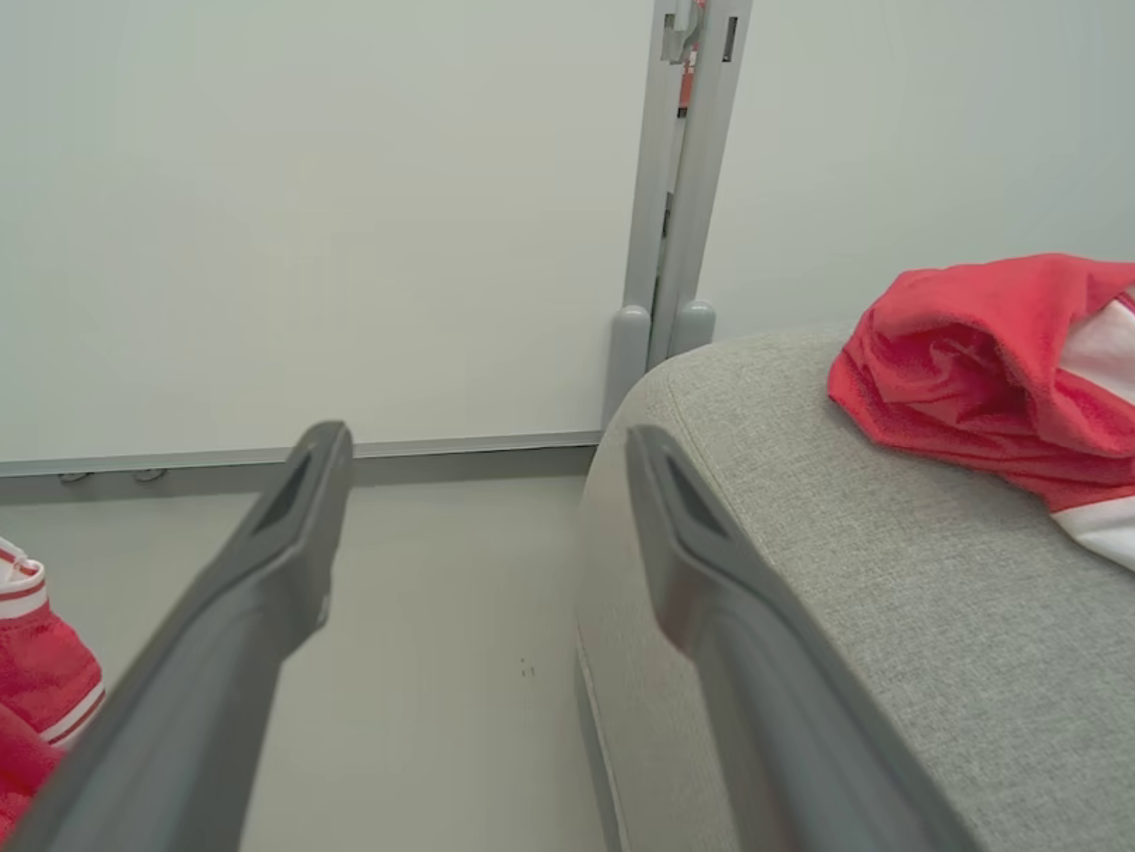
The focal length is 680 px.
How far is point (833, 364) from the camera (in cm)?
35.8
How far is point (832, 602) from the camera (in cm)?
27.0
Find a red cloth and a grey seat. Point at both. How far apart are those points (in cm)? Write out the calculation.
Red cloth: pixel (1023, 366), depth ≈ 24.1 cm
Grey seat: pixel (1130, 721), depth ≈ 20.4 cm
Difference across the image ≈ 11.6 cm
Depth difference = 24.1 - 20.4 = 3.7 cm
Distance = sqrt(difference across the image^2 + depth difference^2) = sqrt(11.6^2 + 3.7^2) = 12.2 cm
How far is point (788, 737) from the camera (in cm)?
6.1
